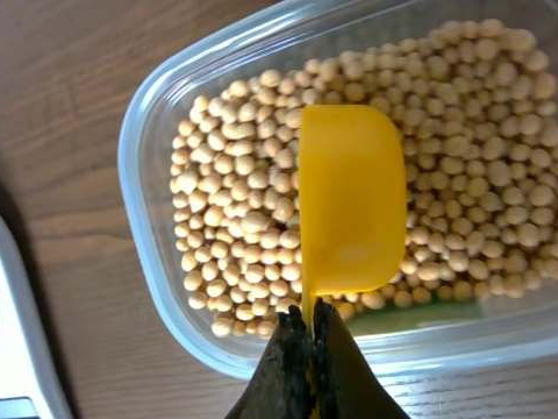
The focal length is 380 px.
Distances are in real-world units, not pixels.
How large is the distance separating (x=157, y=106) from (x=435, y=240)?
107 millimetres

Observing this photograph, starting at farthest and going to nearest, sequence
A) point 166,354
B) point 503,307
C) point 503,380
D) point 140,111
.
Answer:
point 166,354 → point 503,380 → point 140,111 → point 503,307

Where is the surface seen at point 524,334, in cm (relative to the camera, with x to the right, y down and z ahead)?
(7.0, 3.6, 10.3)

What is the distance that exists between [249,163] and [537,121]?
0.321 feet

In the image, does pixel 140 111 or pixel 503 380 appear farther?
pixel 503 380

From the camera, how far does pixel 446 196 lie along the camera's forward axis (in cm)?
12.7

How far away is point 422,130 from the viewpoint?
127mm

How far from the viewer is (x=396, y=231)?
103 mm

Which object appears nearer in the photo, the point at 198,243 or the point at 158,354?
the point at 198,243

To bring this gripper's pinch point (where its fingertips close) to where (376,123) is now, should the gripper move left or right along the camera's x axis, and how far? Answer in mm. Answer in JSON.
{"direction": "right", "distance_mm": 24}

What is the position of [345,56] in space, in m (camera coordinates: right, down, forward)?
(0.024, -0.053, 0.130)

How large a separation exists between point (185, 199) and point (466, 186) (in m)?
0.102

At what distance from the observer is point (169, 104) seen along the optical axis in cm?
13.7

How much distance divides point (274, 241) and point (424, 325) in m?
0.058

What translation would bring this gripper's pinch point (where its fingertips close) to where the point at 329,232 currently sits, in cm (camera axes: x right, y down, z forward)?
(0.9, -2.8, 0.6)

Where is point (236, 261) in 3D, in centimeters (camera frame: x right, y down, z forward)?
(-1.6, 2.0, 14.4)

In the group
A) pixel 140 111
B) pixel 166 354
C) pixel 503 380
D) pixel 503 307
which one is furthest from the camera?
pixel 166 354

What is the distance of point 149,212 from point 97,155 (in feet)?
0.386

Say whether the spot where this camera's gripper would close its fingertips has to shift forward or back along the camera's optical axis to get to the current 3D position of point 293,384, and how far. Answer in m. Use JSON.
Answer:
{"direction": "back", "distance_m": 0.028}

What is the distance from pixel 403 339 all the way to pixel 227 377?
139 mm

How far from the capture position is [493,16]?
0.112m

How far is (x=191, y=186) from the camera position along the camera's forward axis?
145mm

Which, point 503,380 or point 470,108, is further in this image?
point 503,380

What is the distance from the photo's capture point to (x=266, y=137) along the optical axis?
13.9 cm

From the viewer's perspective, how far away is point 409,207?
130 mm

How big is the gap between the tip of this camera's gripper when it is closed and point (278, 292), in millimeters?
44

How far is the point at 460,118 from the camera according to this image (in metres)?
0.125
